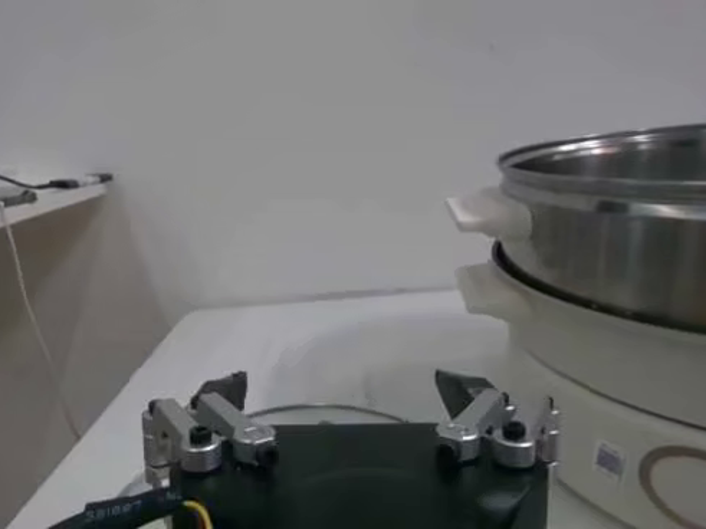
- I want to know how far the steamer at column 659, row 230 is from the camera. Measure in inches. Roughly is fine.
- about 9 inches
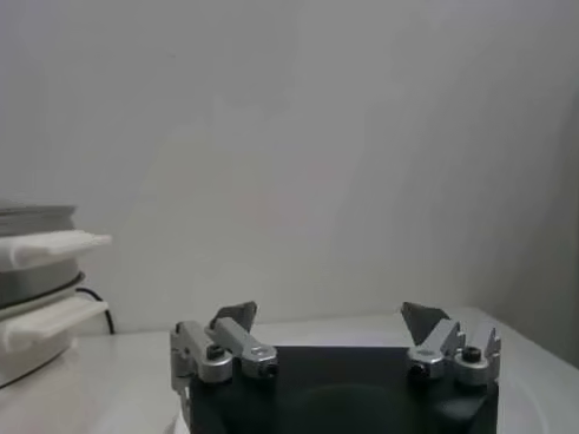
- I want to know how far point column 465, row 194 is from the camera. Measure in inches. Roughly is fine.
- about 25 inches
